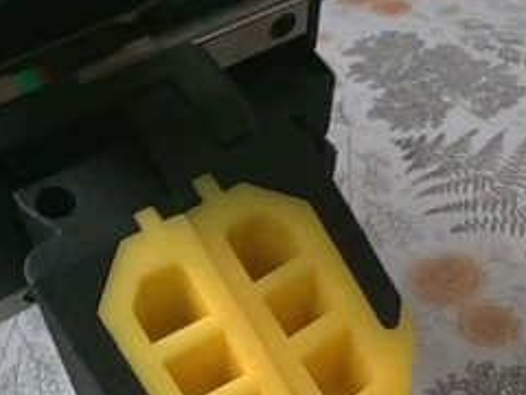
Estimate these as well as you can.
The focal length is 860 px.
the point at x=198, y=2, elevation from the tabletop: 0.233 m.
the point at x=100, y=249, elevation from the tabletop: 0.217 m.
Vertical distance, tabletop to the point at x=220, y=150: 0.220 m.
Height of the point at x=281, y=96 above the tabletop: 0.209 m.
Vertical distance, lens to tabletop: 0.295 m.
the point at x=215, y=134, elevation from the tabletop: 0.222 m.
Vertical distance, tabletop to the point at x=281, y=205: 0.212 m.
